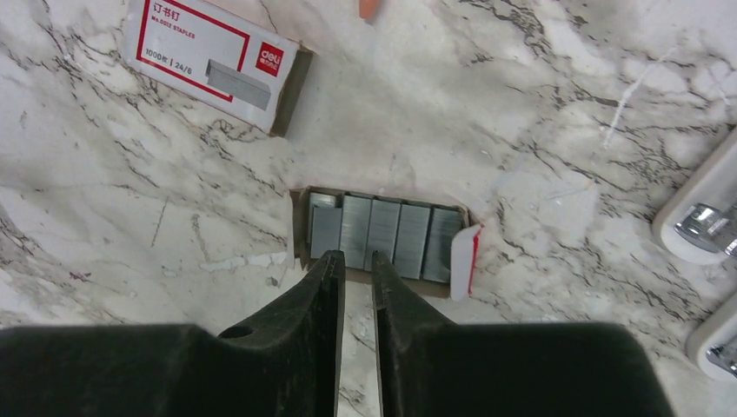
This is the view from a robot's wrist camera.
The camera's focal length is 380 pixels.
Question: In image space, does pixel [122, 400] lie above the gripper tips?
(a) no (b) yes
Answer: (a) no

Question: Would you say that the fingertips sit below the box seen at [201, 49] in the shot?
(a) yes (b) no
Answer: (a) yes

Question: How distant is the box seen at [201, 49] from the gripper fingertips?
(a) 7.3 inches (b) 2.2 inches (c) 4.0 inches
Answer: (c) 4.0 inches

